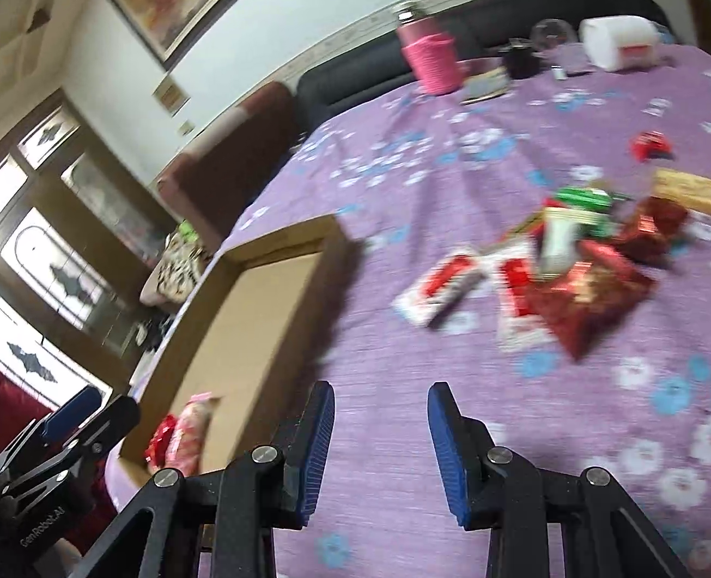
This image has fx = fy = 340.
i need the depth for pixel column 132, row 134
7.9 feet.
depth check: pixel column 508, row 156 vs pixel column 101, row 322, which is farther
Pixel column 101, row 322.
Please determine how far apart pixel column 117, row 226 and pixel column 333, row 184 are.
10.5 feet.
